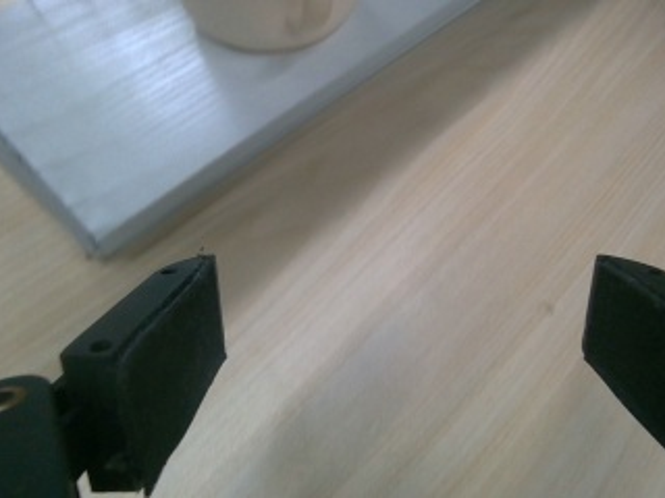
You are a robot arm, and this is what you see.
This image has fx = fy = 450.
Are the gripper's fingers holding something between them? No, there is nothing between the gripper's fingers.
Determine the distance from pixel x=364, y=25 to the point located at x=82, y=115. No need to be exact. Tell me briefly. Roughly 136 millimetres.
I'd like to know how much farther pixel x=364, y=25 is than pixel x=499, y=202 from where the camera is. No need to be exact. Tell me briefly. 37 millimetres farther.
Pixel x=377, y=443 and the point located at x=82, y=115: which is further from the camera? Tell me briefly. The point located at x=82, y=115, I'd say.
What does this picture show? Two black gripper fingers are open above a light wood-grain surface, with the corner of a grey board at the top left and the bottom of a pale, rounded object resting on it.
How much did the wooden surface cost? The photo can't tell.
